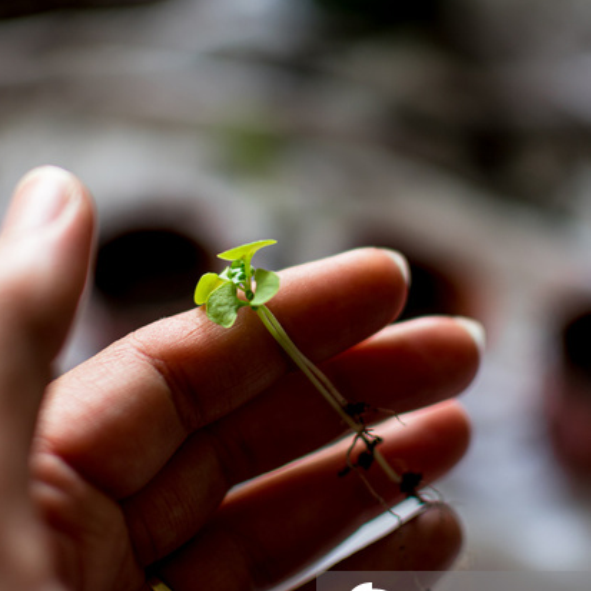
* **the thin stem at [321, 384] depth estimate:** 8.6 inches
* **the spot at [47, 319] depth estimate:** 7.0 inches
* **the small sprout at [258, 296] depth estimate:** 7.9 inches
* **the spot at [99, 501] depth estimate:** 7.7 inches
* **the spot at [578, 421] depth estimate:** 10.3 inches
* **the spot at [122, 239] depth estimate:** 11.9 inches
